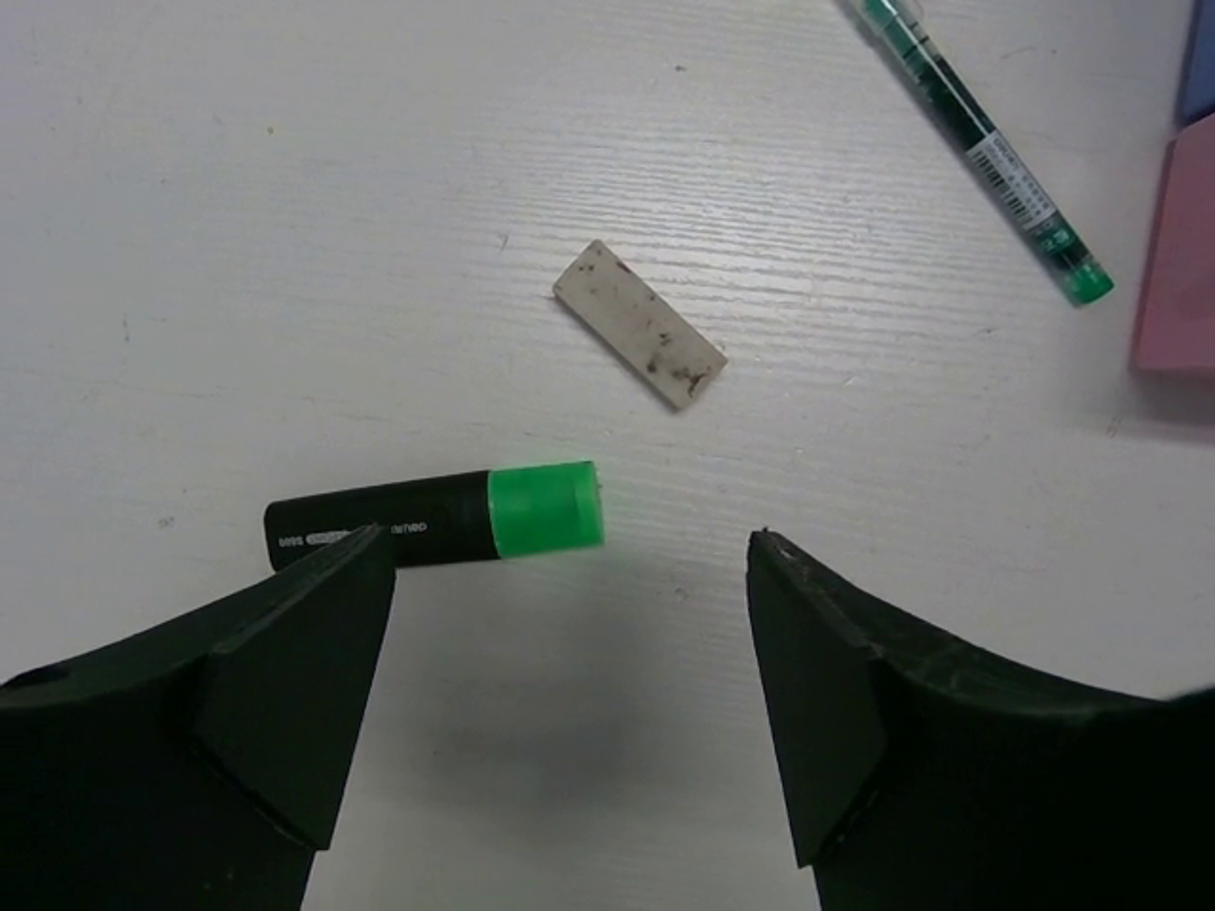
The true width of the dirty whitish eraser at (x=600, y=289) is 19 millimeters.
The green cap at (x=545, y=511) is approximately 33 millimeters in width.
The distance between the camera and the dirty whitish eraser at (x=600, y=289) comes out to 221 millimeters.
